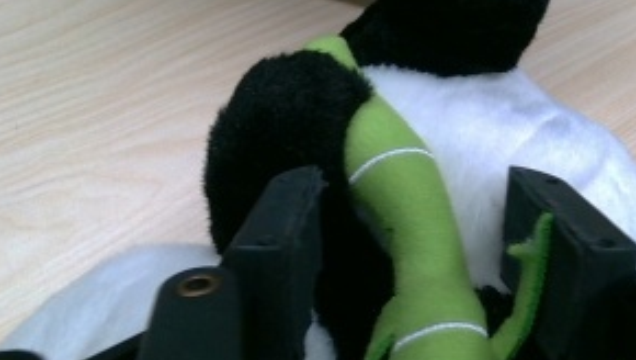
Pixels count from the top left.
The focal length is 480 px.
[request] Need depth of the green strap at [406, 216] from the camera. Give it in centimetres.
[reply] 9.7
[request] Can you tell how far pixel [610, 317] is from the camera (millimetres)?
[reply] 70
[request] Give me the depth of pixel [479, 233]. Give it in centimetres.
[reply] 11.2
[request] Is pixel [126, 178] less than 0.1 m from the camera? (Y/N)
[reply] N
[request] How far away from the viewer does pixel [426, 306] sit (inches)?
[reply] 3.3
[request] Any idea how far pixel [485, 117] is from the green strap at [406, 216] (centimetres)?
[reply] 4.5
